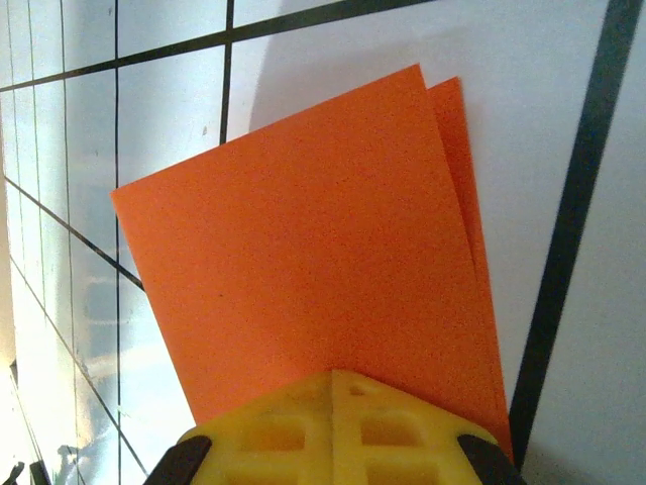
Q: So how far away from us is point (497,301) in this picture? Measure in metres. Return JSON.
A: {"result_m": 0.068}
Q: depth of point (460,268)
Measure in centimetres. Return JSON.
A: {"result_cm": 6.8}
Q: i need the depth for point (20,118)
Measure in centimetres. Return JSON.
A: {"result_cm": 37.5}
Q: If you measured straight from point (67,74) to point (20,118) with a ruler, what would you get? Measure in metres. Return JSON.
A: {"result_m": 0.178}
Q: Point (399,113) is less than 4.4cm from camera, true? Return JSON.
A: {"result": false}
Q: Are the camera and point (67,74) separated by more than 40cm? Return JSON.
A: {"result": false}
